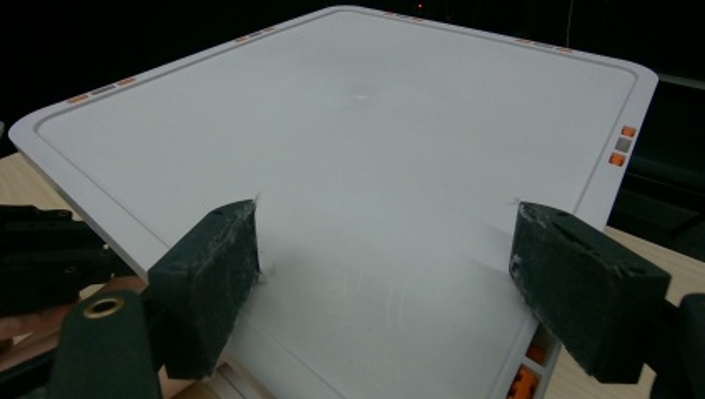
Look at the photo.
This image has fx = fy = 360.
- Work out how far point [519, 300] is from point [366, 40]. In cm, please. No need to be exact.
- 22 centimeters
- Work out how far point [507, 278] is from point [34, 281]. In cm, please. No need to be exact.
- 22 centimeters
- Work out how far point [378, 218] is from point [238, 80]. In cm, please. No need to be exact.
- 14 centimeters
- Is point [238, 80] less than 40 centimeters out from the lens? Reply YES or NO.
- YES
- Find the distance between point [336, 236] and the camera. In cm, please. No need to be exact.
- 11 centimeters
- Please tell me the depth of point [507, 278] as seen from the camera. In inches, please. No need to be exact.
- 4 inches
